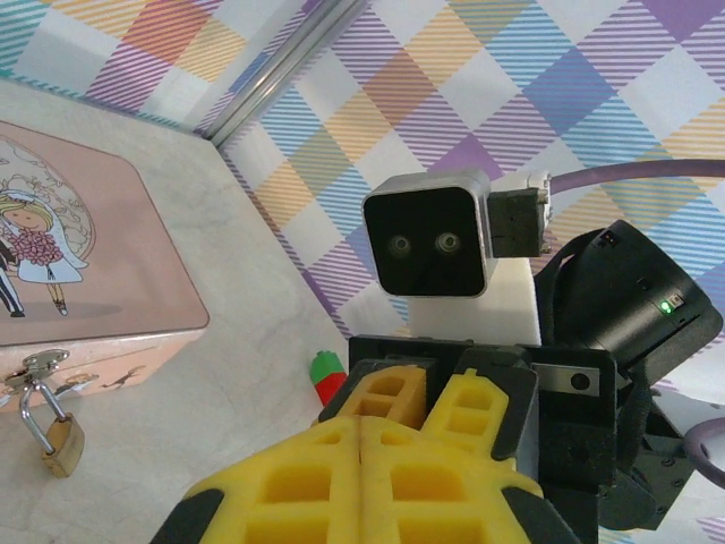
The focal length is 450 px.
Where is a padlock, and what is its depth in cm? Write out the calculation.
Location: (64, 441)
Endpoints: (34, 435), (73, 416)
Size in pixels = √((73 − 34)² + (435 − 416)²) = 43 px
Physical size ≈ 2.5 cm
Depth = focal length × physical size ÷ size in pixels = 450 × 2.5 ÷ 43 = 26.2 cm
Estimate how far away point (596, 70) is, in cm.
60.8
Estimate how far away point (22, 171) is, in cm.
28.6
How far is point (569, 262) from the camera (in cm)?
22.7
